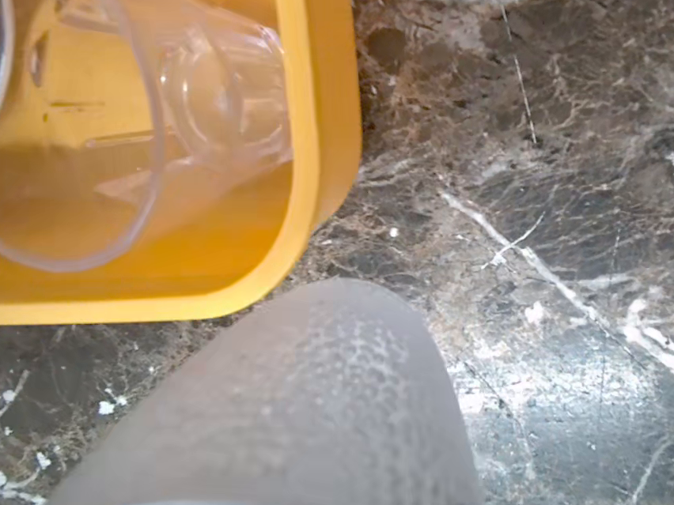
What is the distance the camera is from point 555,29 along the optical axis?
0.180 metres

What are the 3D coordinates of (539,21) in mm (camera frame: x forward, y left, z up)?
(182, -74, 80)

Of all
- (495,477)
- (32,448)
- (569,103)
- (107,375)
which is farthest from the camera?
(32,448)

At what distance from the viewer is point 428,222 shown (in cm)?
22.2

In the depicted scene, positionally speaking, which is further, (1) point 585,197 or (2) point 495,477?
(2) point 495,477

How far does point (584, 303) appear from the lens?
201 mm

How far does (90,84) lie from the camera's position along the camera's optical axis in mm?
267

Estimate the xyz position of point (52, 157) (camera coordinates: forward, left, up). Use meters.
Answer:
(0.284, 0.121, 0.041)

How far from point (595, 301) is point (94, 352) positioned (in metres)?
0.258

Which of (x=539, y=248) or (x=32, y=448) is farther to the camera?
(x=32, y=448)

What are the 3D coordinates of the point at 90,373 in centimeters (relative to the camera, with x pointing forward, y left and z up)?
(33.1, 12.2, -5.9)

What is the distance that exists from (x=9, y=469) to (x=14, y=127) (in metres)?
0.204

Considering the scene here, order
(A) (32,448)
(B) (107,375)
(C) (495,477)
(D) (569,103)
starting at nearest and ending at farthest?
(D) (569,103), (C) (495,477), (B) (107,375), (A) (32,448)

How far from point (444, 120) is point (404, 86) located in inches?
0.80

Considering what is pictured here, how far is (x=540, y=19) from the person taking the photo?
182 millimetres

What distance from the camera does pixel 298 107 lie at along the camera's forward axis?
0.152 meters

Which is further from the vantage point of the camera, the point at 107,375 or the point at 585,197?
the point at 107,375

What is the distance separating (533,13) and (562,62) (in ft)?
0.065

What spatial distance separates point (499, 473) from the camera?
23.9cm

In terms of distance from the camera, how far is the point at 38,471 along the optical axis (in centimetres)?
37.0

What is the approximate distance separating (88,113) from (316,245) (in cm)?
11.4

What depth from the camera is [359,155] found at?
206 millimetres

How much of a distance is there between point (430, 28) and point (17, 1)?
161 millimetres
